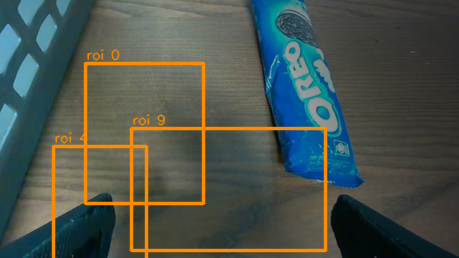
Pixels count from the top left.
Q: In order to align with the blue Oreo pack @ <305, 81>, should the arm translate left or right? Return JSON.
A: {"value": "right"}
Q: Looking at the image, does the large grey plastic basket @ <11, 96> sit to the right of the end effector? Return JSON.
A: {"value": false}
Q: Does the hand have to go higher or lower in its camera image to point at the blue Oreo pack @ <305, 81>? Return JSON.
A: {"value": "up"}
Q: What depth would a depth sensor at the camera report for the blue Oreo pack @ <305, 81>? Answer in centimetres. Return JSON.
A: {"value_cm": 19.8}
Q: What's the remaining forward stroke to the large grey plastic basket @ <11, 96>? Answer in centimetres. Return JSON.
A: {"value_cm": 5.8}
